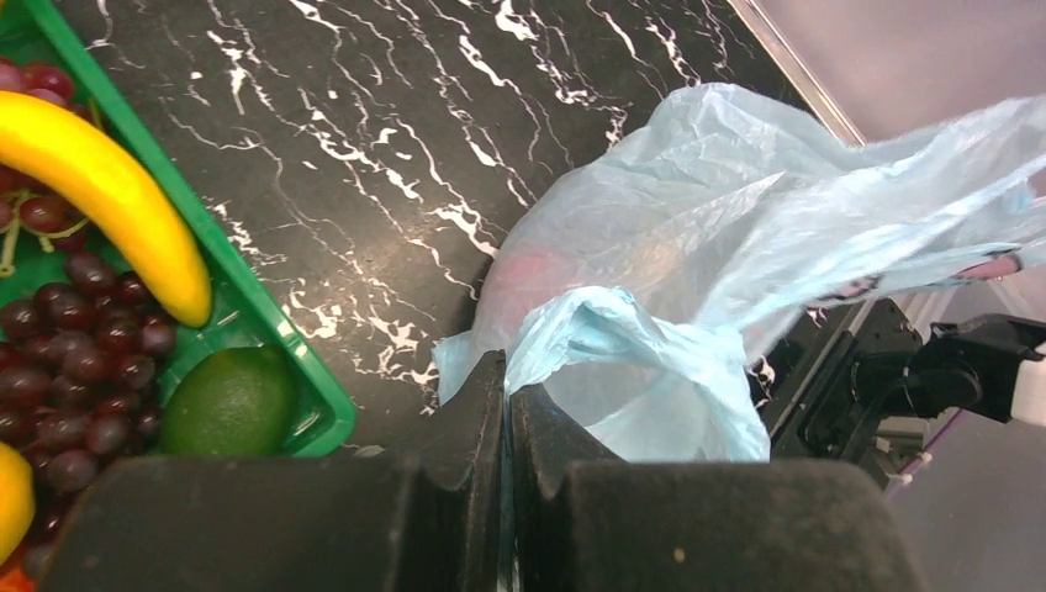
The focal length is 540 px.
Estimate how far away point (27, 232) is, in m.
0.29
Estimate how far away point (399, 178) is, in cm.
40.6
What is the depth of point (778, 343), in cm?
51.0
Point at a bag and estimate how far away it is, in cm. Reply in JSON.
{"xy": [931, 215], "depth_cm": 19.1}
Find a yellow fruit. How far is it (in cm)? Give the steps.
Pixel: (56, 147)
Edges: (91, 220), (139, 165)
Apparent span = sqrt((139 - 91)^2 + (220 - 165)^2) = 73 px
True span ≈ 3.7 cm
Depth = focal length * true span / apparent span = 540 * 3.7 / 73 = 27.4 cm
